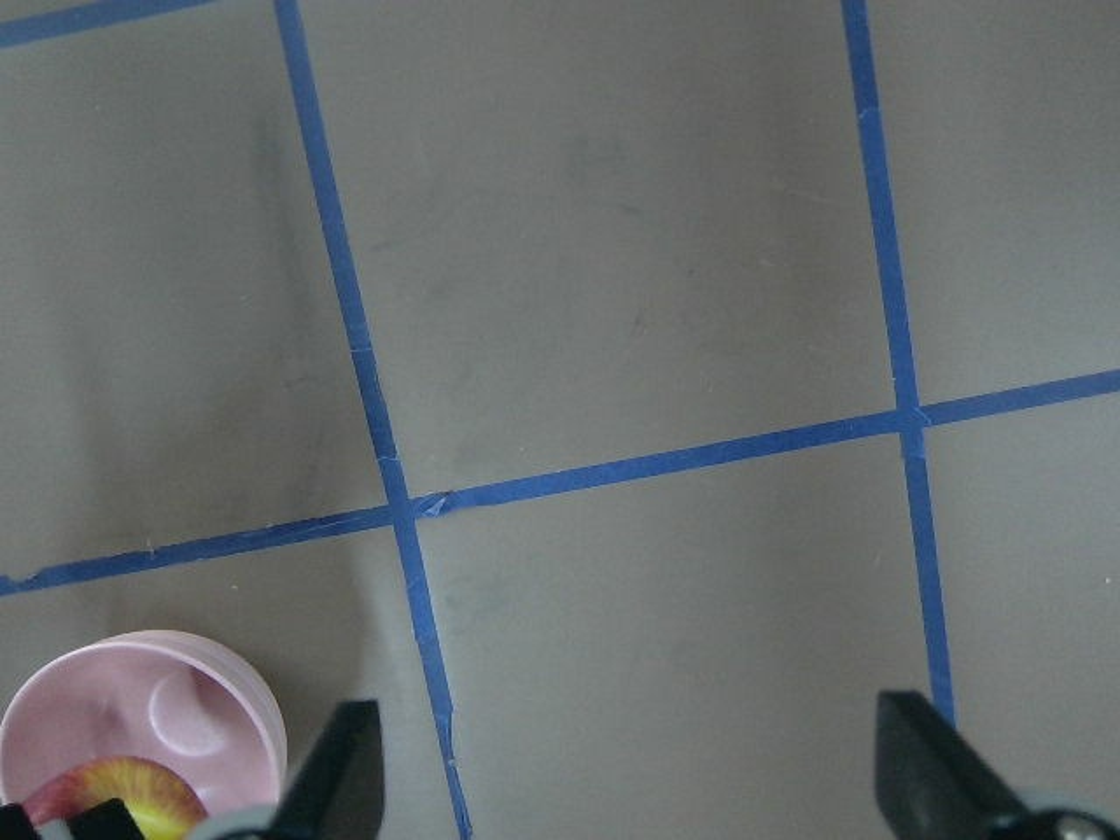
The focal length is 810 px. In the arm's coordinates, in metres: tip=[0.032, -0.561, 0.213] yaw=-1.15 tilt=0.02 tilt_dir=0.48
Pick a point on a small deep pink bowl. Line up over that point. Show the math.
Small deep pink bowl: at (168, 699)
Spot straight below the gripper: (594, 509)
Offset right in the picture ≈ -0.205 m
Offset up in the picture ≈ -0.089 m
Picture right, in the arm's axes = (cos(yaw), sin(yaw)) = (cos(-1.15), sin(-1.15)) = (0.408, -0.913)
Picture up, in the arm's axes = (-sin(yaw), cos(yaw)) = (0.913, 0.408)
Move = offset right × picture right + offset up × picture up = -0.205 × (0.408, -0.913) + (-0.089) × (0.913, 0.408) = (-0.165, 0.151) m
Target = tip + move = (0.032, -0.561) + (-0.165, 0.151) = (-0.133, -0.410) m
Length of the move = √((-0.165)² + 0.151²) = 0.224 m
Lined up before the move (within 0.02 m)? 0.224 ≥ 0.02, so no
